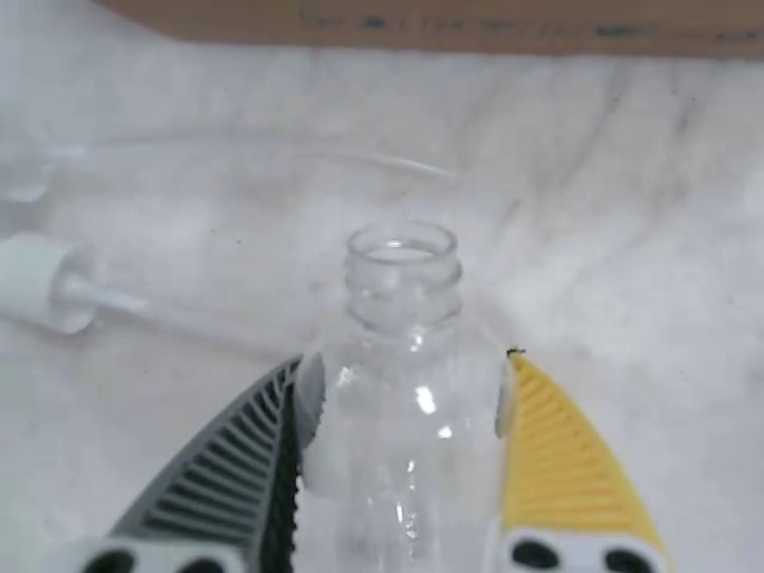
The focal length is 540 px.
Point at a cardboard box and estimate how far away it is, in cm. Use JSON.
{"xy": [521, 26], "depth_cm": 10.3}
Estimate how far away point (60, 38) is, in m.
0.125
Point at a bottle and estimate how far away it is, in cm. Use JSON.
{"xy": [401, 393], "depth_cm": 12.9}
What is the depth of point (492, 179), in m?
0.129
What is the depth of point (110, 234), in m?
0.137
